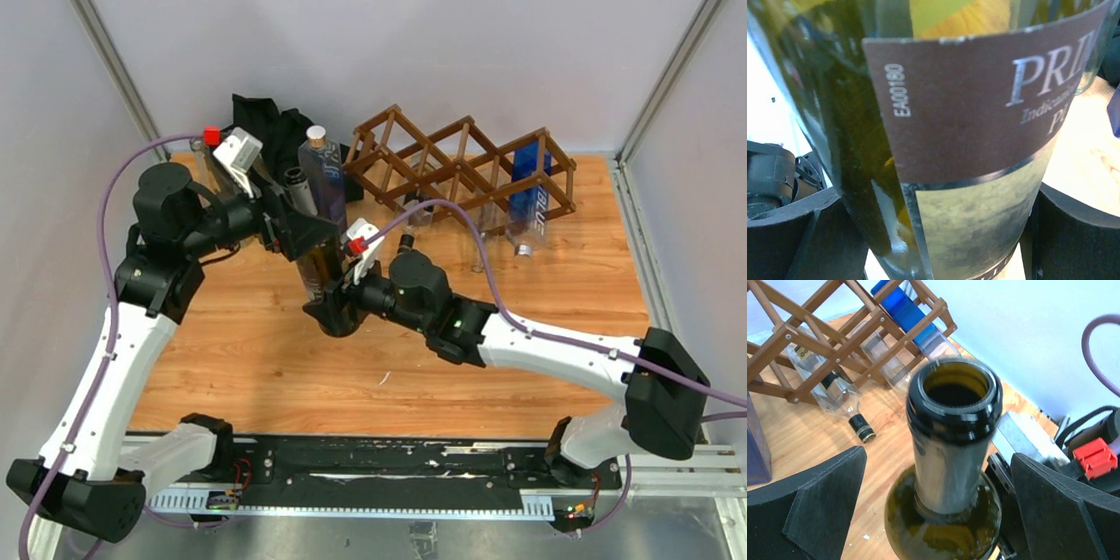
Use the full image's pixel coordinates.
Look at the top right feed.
I need to know whether the brown label seen at 967,105 is less than 1.8 inches from the hand's fingertips.
No.
How far into the scene is the wine bottle seen at 956,117, counting from the camera?
About 1.9 inches.
